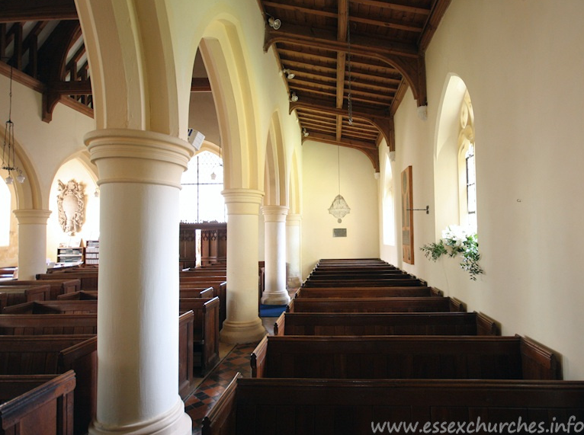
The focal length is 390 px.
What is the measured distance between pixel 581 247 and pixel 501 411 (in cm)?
107

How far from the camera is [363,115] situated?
367 inches

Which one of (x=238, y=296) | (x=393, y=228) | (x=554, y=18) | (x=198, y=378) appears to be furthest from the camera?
(x=393, y=228)

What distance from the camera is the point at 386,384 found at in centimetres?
197

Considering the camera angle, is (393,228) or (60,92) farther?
(393,228)

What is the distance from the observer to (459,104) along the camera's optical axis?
16.8 ft

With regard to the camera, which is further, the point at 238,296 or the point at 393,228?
the point at 393,228

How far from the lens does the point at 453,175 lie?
5.40 meters

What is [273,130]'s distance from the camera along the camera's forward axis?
8.30 meters

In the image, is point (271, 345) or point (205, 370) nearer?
point (271, 345)

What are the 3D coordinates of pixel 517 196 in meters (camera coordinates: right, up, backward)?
(1.77, 0.16, -3.09)

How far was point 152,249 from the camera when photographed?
2.58 metres

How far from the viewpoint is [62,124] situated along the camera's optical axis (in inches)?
372

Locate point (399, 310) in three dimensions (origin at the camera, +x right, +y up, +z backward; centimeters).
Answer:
(132, -114, -480)

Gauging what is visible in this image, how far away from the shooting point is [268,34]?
21.7ft

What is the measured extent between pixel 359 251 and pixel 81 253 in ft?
33.5

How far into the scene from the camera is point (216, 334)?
481 centimetres

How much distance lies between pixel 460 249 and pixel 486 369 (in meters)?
1.65

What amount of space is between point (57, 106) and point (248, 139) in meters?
6.17

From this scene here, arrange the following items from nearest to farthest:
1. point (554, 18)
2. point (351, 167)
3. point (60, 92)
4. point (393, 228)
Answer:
1. point (554, 18)
2. point (60, 92)
3. point (393, 228)
4. point (351, 167)

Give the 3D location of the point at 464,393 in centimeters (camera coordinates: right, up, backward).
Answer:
(85, -87, -193)

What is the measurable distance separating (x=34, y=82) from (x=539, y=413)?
1007 centimetres

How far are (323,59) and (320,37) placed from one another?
3.57 feet
